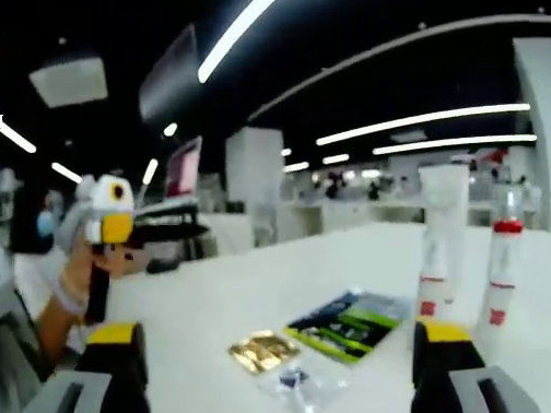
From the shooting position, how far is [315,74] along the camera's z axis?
2901mm

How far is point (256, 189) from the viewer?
4.599 metres

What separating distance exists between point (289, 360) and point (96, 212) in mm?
291

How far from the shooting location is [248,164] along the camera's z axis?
456.3 centimetres

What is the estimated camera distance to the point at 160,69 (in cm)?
84.2

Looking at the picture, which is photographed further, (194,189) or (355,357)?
(194,189)

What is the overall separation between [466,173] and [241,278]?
0.448 m

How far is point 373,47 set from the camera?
7.005 feet

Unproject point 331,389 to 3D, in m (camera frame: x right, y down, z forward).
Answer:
(0.047, 0.154, 0.148)

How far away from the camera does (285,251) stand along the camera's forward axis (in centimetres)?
67.7

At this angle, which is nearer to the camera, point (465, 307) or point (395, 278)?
point (465, 307)

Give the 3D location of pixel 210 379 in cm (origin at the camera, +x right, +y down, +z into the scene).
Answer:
(-6.4, 16.2, 17.0)

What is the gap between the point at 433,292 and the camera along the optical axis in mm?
162

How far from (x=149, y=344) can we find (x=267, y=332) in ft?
0.506

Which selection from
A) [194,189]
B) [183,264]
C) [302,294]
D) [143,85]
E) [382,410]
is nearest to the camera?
[382,410]

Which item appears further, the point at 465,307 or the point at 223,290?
the point at 223,290

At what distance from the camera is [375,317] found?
0.254 m

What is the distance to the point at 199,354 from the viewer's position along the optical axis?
212mm

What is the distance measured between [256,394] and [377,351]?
12.9cm

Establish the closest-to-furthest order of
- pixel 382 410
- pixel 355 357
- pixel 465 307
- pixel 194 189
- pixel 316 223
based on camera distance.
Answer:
pixel 382 410
pixel 355 357
pixel 465 307
pixel 194 189
pixel 316 223

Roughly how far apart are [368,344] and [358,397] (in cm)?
7.6

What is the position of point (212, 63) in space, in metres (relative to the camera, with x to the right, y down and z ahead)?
(-0.712, -1.631, 2.221)

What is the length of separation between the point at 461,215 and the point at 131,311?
0.491 meters
